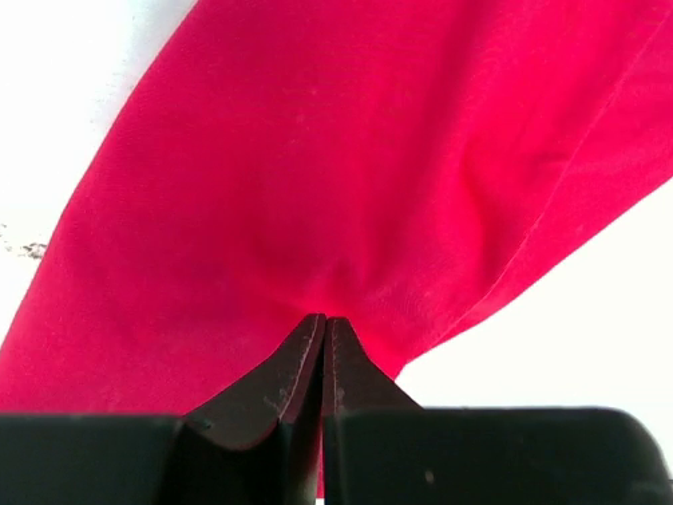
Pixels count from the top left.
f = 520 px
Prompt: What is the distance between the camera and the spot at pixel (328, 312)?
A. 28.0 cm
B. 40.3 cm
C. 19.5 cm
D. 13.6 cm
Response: C

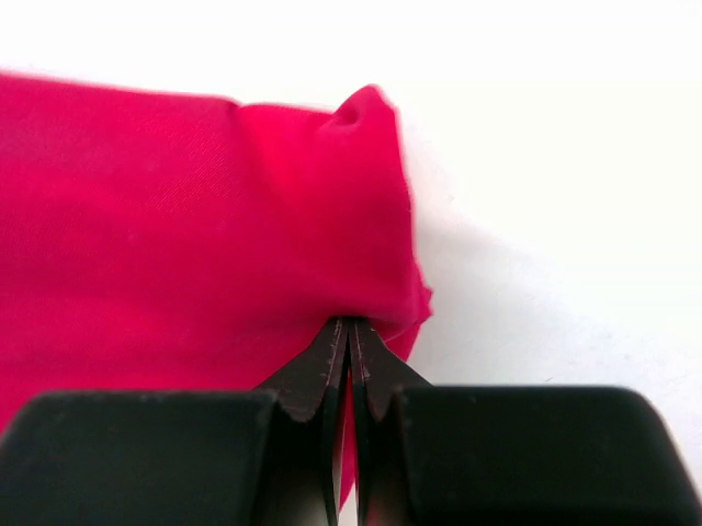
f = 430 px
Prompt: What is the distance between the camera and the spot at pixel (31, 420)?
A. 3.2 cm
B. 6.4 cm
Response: A

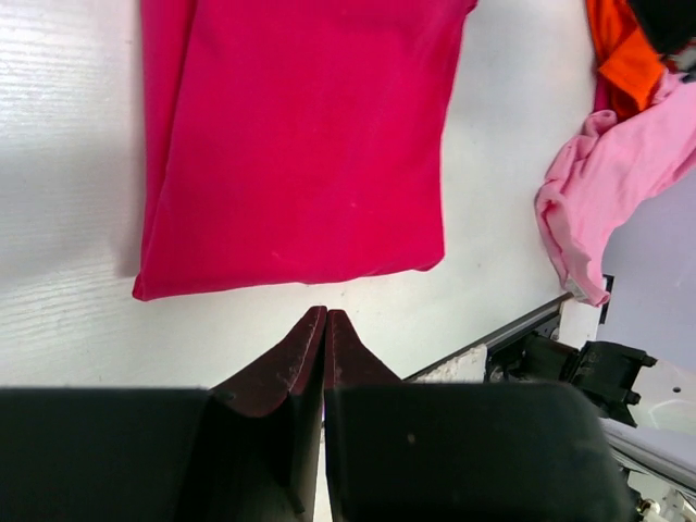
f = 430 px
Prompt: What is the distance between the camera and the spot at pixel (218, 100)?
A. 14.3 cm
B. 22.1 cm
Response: B

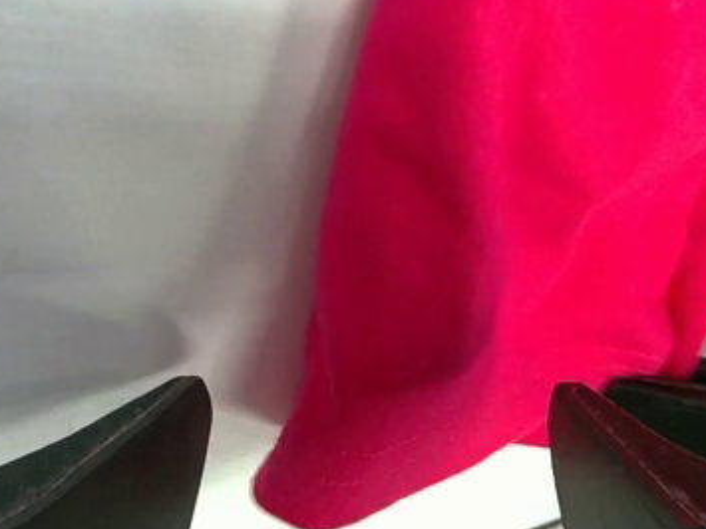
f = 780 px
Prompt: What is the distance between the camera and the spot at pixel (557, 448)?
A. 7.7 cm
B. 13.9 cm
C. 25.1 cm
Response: B

